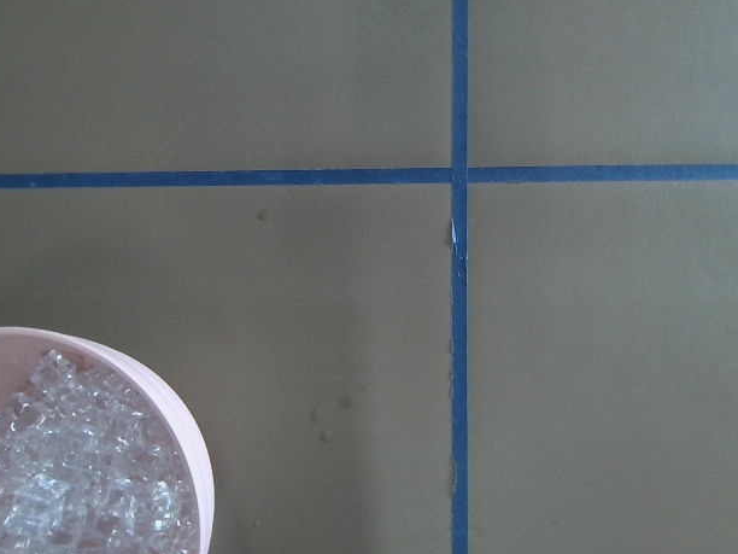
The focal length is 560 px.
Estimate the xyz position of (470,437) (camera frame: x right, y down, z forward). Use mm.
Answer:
(66, 103, 359)

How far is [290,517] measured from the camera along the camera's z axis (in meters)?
0.37

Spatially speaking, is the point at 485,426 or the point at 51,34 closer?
the point at 485,426

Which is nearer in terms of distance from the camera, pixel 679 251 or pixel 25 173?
pixel 679 251

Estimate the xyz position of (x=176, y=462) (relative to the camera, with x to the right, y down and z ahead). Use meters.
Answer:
(-0.113, 0.110, 0.330)

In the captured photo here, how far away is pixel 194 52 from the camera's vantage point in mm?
378

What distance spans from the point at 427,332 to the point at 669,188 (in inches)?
7.08

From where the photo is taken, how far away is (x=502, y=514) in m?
0.36

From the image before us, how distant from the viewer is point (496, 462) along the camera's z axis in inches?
14.09

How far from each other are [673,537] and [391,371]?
205mm

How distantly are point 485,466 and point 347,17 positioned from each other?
308 millimetres

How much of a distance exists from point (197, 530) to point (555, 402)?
0.22 meters

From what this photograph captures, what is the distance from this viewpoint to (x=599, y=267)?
0.36 metres

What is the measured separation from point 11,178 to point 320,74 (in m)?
0.23

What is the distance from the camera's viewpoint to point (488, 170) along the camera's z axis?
362 mm

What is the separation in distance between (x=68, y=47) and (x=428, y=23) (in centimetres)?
24.8

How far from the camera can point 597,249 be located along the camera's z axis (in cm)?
35.7

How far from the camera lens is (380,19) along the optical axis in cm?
37.0

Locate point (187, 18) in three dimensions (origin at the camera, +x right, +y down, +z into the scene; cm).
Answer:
(-12.3, -17.6, 37.9)

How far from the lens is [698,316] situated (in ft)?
1.15
